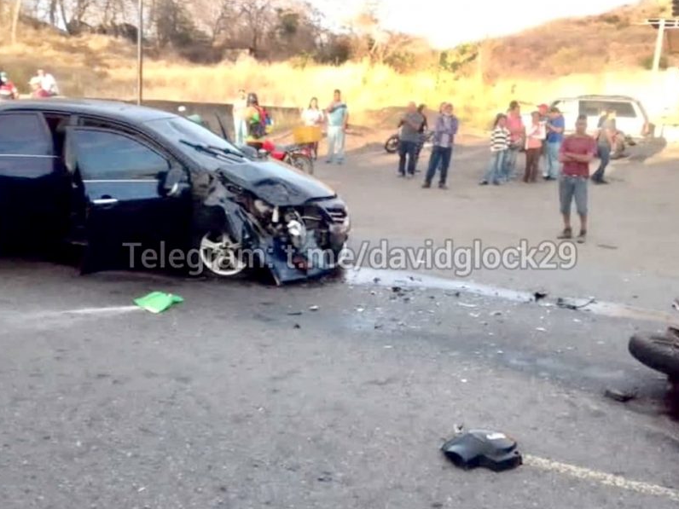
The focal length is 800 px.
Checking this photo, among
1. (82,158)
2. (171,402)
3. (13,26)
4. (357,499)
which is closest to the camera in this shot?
(357,499)

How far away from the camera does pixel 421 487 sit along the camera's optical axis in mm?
3527

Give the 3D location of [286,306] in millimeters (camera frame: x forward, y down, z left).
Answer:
(6501, 423, 432)

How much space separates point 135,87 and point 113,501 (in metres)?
36.1

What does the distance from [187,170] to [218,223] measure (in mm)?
540

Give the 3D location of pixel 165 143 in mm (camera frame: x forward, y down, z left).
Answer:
(7022, -964, 1515)

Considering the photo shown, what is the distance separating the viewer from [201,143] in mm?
7434

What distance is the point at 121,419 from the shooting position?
4177 millimetres

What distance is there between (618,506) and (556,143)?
14.2 m

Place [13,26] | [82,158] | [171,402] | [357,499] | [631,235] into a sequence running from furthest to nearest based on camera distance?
[13,26], [631,235], [82,158], [171,402], [357,499]

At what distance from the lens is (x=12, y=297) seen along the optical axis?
6.44 metres

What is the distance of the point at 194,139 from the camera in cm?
745

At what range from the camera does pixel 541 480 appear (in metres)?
3.62

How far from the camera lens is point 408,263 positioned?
863 centimetres

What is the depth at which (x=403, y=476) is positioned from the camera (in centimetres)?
363

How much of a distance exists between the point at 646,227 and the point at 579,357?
7.11m

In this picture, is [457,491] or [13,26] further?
[13,26]

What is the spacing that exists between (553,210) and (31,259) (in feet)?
28.0

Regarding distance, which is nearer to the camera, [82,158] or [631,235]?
[82,158]

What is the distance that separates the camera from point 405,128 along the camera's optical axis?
54.0 feet

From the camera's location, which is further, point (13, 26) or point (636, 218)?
point (13, 26)

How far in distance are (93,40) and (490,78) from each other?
90.8 feet

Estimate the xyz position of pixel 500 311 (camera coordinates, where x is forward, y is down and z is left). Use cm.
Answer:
(666, 48, -136)
